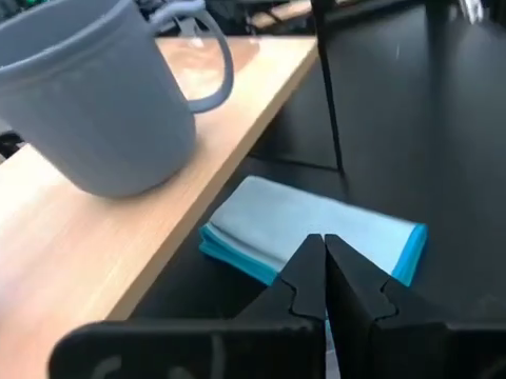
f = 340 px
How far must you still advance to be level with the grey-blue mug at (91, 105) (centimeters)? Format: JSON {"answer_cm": 6.4}
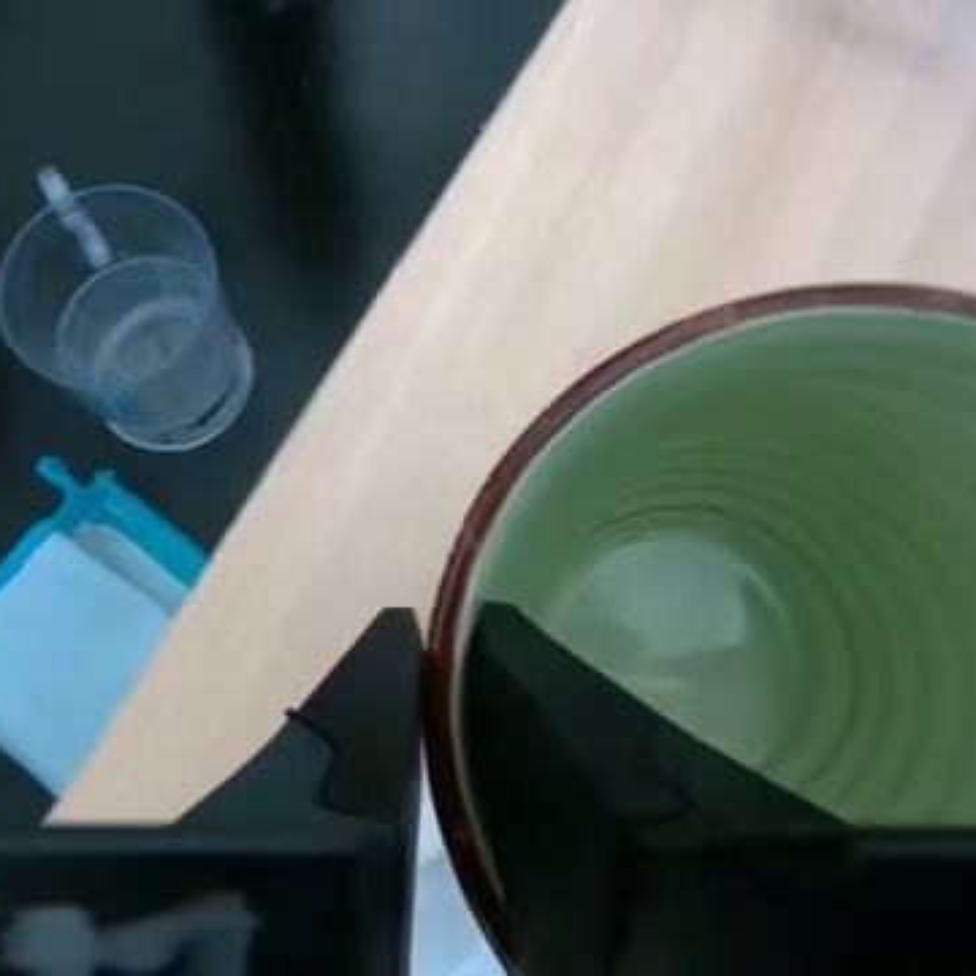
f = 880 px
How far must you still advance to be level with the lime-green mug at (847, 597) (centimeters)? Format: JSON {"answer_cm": 3.0}
